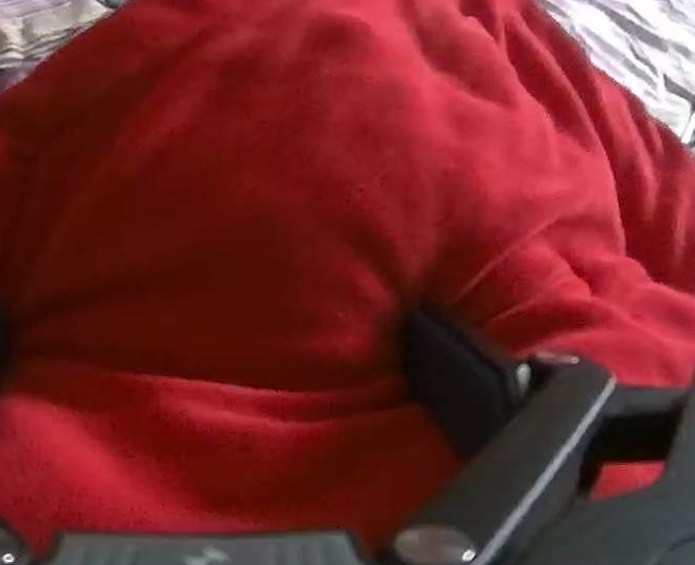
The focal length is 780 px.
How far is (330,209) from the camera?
0.159 m

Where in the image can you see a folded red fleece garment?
(287, 163)

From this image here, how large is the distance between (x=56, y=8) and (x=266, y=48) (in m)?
0.311

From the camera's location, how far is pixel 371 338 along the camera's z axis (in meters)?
0.156

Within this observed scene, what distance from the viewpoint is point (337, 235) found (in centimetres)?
15.8

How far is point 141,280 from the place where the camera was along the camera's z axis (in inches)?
6.01

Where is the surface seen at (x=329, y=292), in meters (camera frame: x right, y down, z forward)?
(-0.003, 0.002, 0.156)

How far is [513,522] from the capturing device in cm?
7.5

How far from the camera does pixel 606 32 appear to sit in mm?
709

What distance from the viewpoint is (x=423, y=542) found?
7.2cm

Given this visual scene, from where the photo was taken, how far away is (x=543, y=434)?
0.091 m

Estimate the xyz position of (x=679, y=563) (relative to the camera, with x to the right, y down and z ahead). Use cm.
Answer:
(3.2, 2.7, 6.6)
